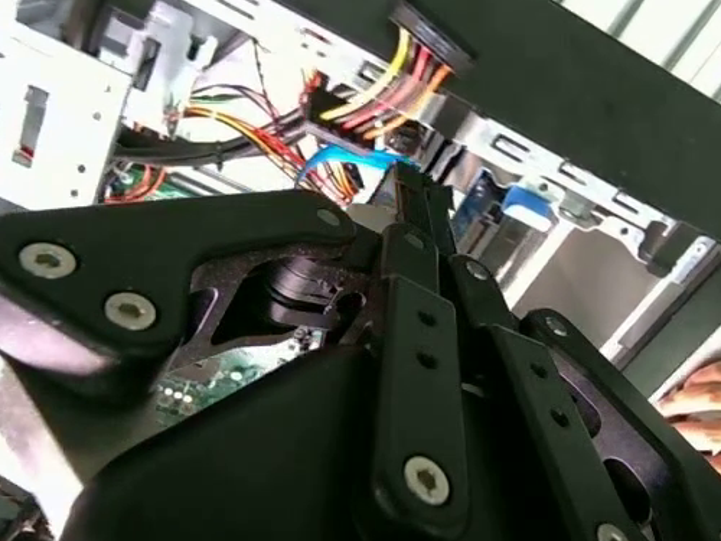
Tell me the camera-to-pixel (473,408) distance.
0.090 meters.
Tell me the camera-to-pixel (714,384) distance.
0.423 meters.
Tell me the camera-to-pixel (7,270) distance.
0.068 meters.
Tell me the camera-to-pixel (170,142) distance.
0.284 meters.
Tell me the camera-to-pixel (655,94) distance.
0.162 meters.
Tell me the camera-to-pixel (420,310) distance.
0.094 meters.
